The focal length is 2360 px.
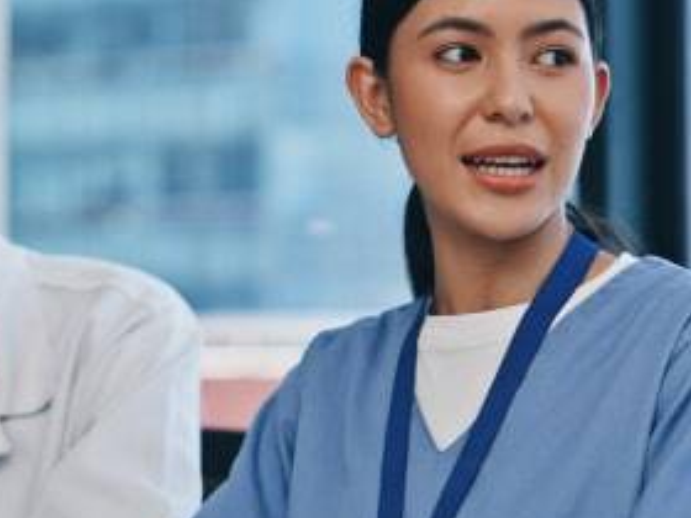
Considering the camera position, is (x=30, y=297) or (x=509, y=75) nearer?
(x=509, y=75)

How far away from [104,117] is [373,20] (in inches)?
75.0

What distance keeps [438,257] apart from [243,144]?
1655mm

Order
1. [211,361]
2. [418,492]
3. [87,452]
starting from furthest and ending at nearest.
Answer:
[211,361], [87,452], [418,492]

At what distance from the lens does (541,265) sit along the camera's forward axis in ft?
5.95

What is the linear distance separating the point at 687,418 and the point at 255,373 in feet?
5.79

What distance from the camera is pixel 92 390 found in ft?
7.65

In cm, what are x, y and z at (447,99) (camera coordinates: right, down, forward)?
(8, -12, 175)

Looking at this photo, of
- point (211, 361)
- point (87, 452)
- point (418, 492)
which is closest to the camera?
point (418, 492)

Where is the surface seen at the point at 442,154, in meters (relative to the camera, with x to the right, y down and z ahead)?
(0.07, -0.08, 1.77)

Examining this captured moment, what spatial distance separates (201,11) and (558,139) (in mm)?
1835

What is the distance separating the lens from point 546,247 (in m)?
1.81

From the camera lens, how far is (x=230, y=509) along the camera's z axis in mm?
1873

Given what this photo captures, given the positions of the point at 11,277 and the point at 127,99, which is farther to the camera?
the point at 127,99

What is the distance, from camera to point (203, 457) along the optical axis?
231 centimetres

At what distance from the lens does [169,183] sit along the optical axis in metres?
3.60

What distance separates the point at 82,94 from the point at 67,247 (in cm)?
25

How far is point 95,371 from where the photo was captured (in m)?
2.34

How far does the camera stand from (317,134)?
3.39 meters

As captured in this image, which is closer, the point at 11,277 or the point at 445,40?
the point at 445,40

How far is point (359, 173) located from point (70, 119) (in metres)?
0.61

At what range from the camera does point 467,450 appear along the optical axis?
170cm

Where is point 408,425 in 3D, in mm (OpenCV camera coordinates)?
(47, 124, 1764)
